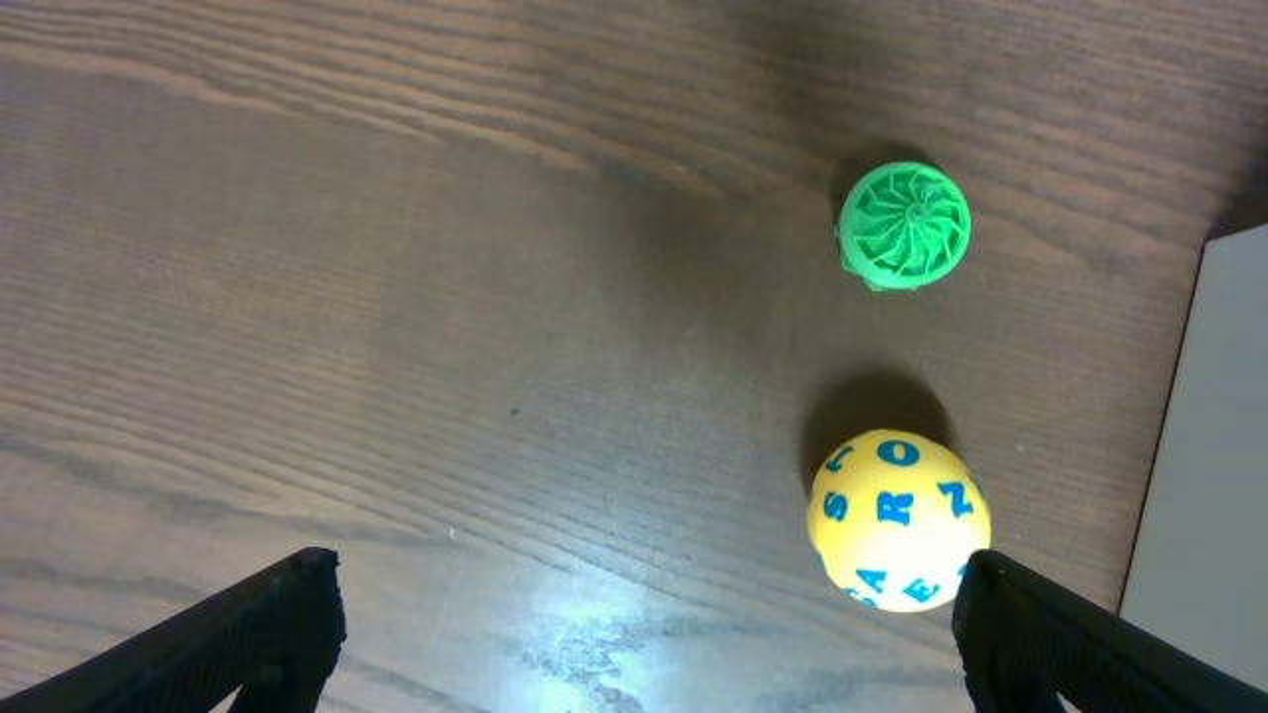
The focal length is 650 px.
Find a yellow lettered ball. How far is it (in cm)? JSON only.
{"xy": [900, 515], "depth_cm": 21.8}
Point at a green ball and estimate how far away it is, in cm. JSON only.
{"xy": [904, 226], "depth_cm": 25.6}
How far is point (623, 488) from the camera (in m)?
0.289
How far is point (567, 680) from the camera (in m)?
0.285
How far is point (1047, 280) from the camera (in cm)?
28.0
